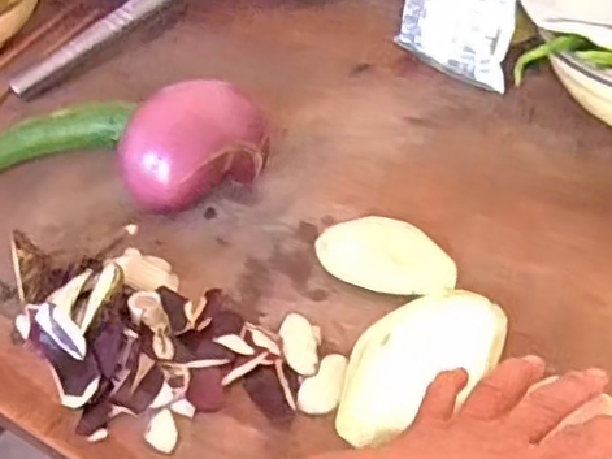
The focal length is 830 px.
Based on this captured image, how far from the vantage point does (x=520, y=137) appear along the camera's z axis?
62.3 cm

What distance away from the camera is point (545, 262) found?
1.781 ft

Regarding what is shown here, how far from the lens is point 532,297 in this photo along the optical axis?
20.60 inches

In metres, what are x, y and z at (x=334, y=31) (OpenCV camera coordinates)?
(0.026, -0.177, 0.733)

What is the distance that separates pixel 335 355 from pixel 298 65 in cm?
27.9

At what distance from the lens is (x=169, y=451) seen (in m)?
0.483

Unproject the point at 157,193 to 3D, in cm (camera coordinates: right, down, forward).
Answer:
(-10.6, -2.6, 58.5)

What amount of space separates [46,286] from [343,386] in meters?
0.218

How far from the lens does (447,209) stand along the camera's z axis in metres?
0.583

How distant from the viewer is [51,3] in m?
0.791

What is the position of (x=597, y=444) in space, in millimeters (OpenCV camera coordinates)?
(139, 102, 408)

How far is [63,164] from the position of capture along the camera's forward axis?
2.133ft

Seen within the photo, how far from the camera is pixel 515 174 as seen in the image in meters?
0.600

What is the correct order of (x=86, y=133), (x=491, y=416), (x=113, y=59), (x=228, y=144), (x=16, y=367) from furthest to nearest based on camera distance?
(x=113, y=59) > (x=86, y=133) > (x=228, y=144) > (x=16, y=367) > (x=491, y=416)

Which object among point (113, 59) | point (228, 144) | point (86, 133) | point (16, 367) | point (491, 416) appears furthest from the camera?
point (113, 59)

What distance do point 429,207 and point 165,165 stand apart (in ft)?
0.616

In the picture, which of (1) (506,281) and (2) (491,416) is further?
(1) (506,281)

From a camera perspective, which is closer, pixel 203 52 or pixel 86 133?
pixel 86 133

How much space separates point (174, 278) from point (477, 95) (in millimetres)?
281

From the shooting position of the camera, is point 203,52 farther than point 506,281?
Yes

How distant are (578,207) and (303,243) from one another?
190 millimetres

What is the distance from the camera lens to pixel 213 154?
0.574 metres

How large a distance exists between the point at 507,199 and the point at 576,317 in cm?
10.6
